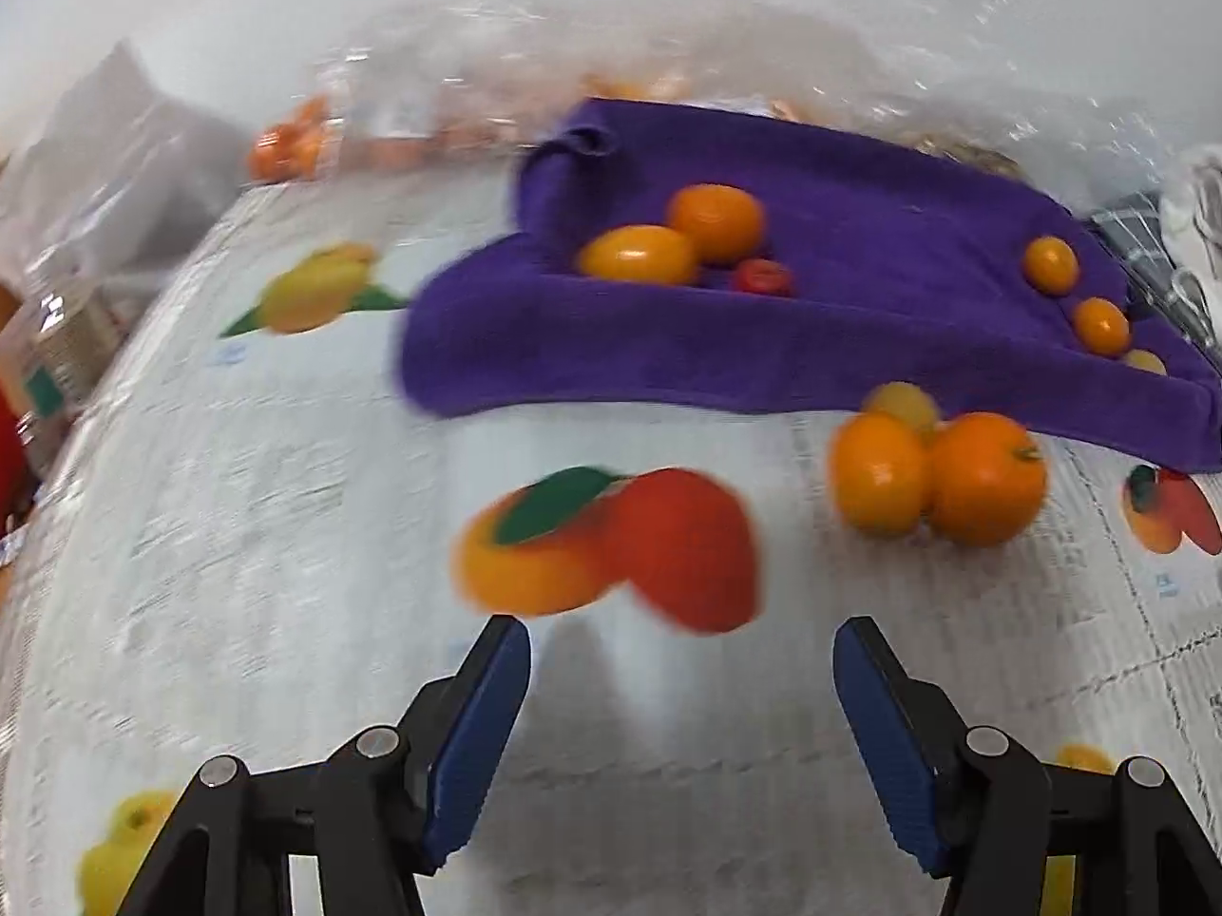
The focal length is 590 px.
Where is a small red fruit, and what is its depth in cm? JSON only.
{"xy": [763, 277], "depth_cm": 20.9}
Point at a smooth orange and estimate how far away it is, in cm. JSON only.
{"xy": [984, 457], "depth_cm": 15.2}
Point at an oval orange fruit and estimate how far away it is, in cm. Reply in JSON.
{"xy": [720, 221], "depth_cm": 22.1}
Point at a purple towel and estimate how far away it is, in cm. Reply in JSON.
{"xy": [900, 247], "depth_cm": 28.1}
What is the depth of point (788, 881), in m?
0.11
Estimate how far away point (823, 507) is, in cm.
17.4
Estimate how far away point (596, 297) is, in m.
0.17
